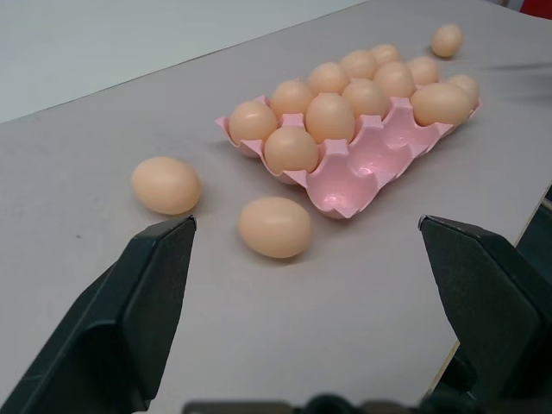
(1) I'm about to grab the egg at x=274, y=228. How wide is it?
A. 29.5cm
B. 4.4cm
C. 15.6cm
D. 8.3cm
Solution: B
(2) Depth estimate for the egg at x=274, y=228, please.
A. 78.4cm
B. 39.2cm
C. 156.9cm
D. 19.6cm
Solution: D
